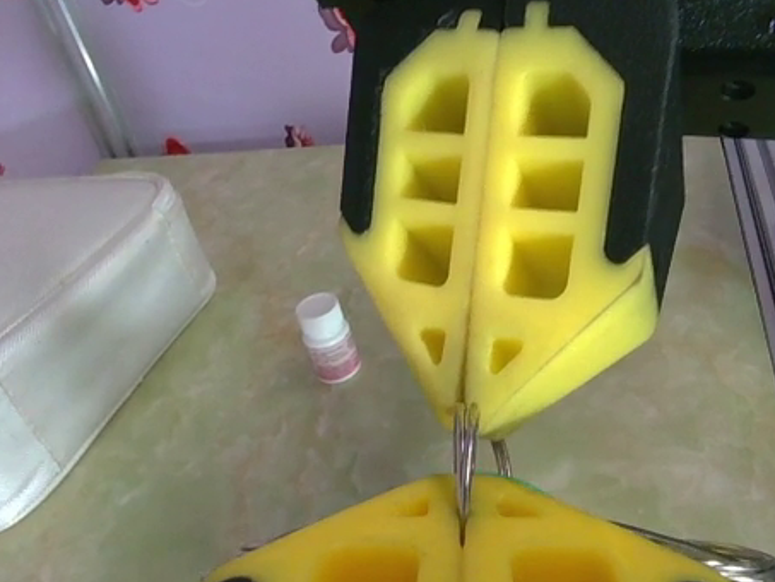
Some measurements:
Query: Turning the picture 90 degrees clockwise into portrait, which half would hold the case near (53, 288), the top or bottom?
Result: top
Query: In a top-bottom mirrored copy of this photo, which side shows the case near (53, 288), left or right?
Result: left
